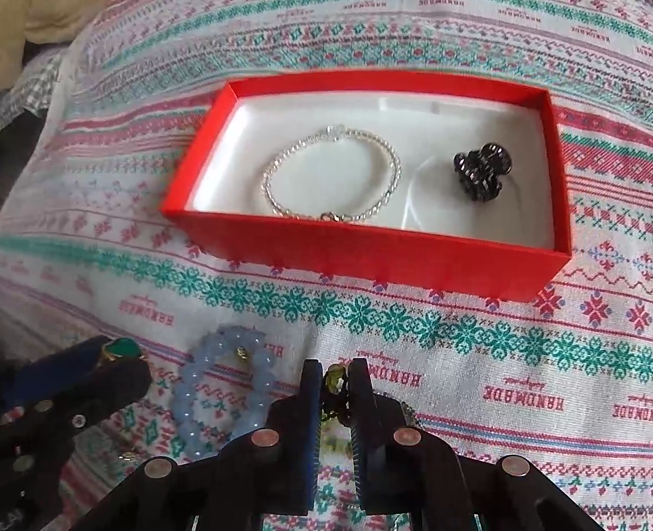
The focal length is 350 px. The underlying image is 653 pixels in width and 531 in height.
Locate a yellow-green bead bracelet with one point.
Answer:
(333, 381)

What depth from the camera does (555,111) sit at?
17.5cm

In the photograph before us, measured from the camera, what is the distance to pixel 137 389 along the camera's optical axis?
0.115m

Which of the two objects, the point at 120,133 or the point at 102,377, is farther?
the point at 120,133

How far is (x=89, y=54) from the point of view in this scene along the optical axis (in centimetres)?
42.5

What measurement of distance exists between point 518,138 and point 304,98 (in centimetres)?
11.6

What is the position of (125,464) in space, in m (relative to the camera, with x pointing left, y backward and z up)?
(0.121, -0.158, -0.116)

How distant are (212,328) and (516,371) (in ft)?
0.522

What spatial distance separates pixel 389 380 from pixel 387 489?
9.2cm

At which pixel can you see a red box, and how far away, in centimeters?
(381,251), 13.8 centimeters

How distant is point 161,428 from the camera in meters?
0.165

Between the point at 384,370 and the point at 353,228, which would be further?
the point at 384,370

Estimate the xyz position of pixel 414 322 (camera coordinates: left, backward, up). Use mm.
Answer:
(-41, -160, -27)

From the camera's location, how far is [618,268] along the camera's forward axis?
0.455 ft

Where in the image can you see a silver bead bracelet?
(331, 179)

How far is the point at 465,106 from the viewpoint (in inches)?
6.02

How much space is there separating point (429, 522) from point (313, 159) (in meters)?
0.159

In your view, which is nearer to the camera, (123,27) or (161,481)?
(161,481)

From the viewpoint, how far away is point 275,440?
0.075 metres

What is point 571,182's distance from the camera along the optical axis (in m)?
0.167
